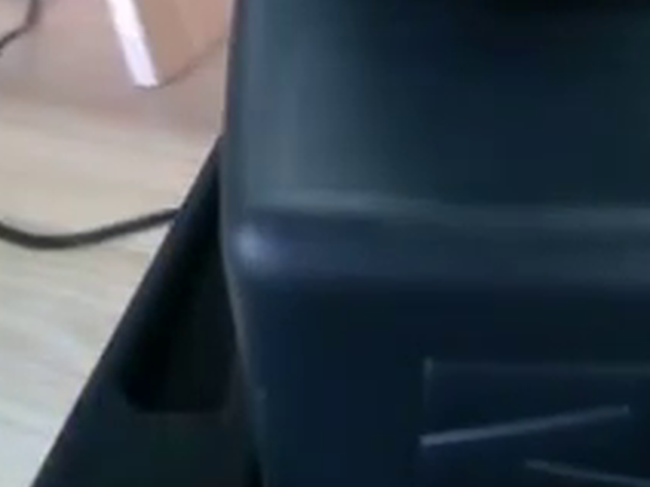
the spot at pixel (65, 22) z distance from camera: 68.4 centimetres
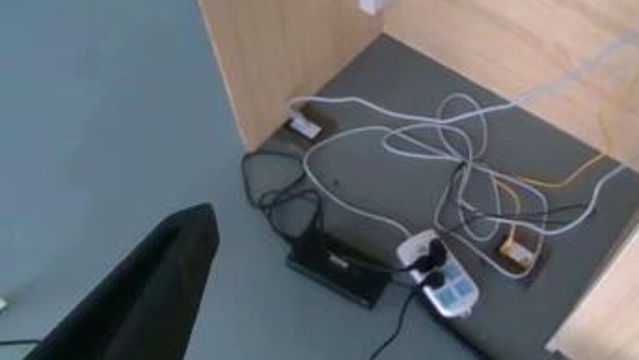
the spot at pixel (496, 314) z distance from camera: 105.3 centimetres
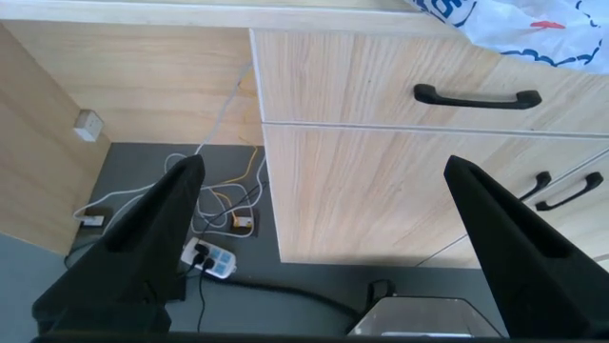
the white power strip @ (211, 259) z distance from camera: 99.8 centimetres
